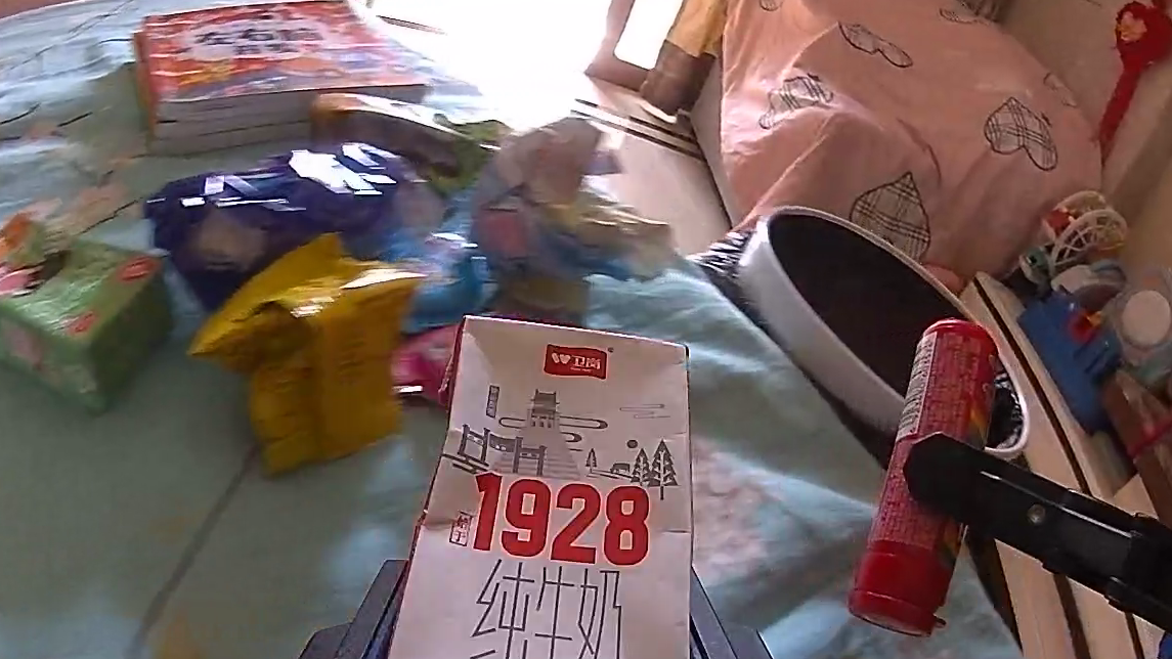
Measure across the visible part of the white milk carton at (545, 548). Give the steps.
True span ~ 4.5 cm
Edges: (417, 533), (690, 567)
Span in pixels = sqrt((690 - 417)**2 + (567 - 533)**2) = 275 px
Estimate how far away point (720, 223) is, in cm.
153.5
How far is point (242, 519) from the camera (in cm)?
16.8
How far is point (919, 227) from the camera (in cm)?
113.7
